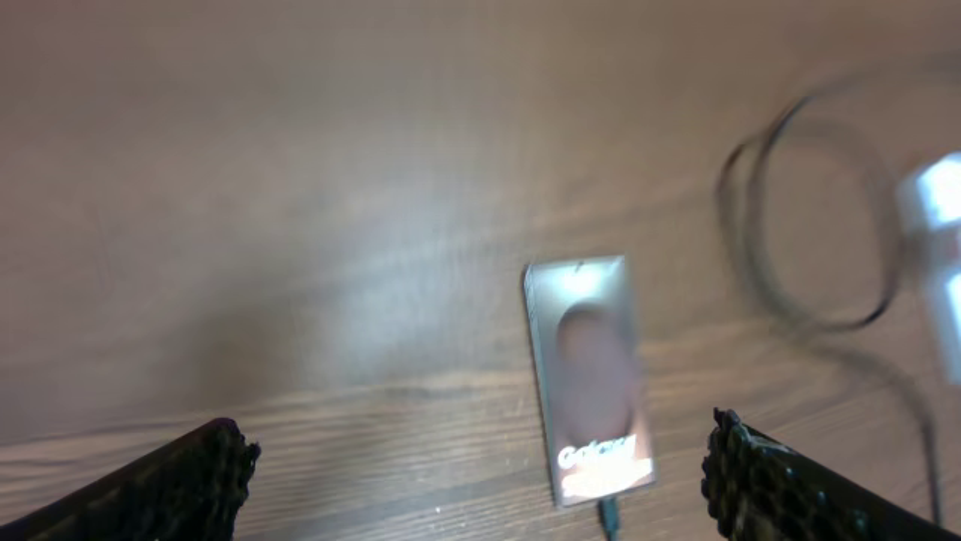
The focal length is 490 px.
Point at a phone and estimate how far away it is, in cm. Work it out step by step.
Position in the image: (578, 295)
Edges: (574, 260), (607, 494)
Apparent size = √((607 − 574)² + (494 − 260)²) = 236 px
Real size ≈ 16.2 cm
Depth = focal length × real size ÷ apparent size = 490 × 16.2 ÷ 236 = 33.6 cm
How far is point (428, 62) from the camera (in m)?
0.343
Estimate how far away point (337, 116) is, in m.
0.320
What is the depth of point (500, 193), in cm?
34.7
